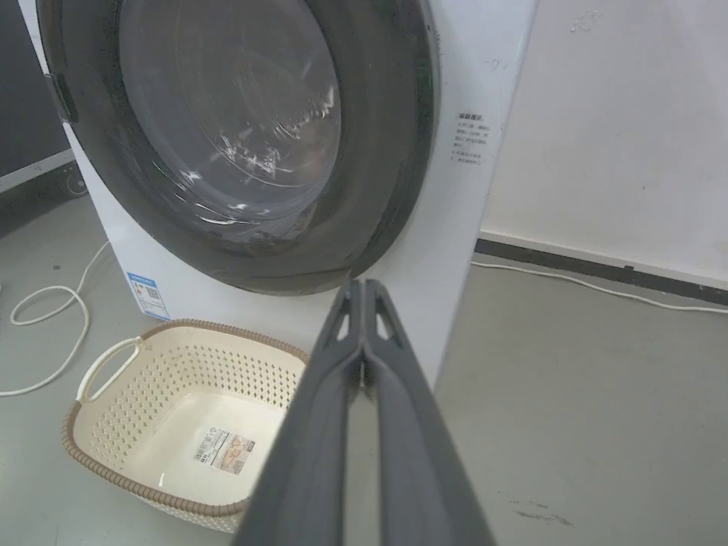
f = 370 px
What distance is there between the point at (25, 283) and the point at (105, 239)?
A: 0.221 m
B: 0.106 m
A

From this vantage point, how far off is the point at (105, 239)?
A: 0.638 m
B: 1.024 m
B

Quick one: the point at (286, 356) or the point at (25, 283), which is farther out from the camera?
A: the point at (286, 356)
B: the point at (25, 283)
B

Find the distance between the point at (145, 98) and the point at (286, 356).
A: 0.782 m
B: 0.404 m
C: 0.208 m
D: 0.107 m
B

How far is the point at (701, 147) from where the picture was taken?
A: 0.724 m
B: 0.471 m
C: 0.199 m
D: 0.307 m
A

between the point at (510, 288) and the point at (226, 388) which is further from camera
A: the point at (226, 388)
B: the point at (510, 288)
B

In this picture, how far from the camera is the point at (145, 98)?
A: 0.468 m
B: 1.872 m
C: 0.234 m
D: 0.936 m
A

